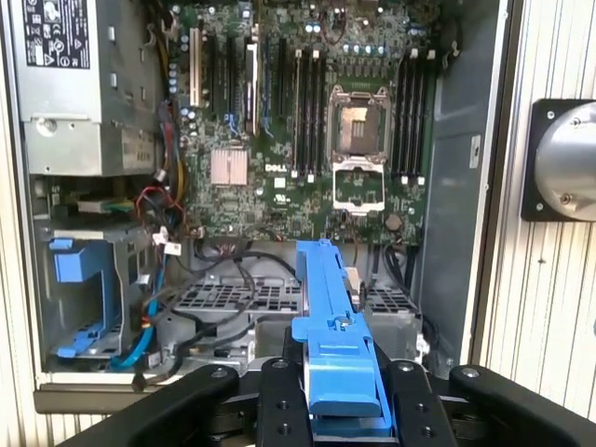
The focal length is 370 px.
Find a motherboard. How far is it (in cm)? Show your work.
Location: (303, 100)
Endpoints: (177, 112), (431, 122)
Span in pixels = √((431 − 177)² + (122 − 112)²) = 254 px
True span ≈ 31.2 cm
Depth = focal length × true span / span in pixels = 370 × 31.2 / 254 = 45.4 cm
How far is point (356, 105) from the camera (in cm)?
44.5
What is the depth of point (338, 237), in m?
0.472
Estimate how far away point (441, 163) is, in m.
0.424
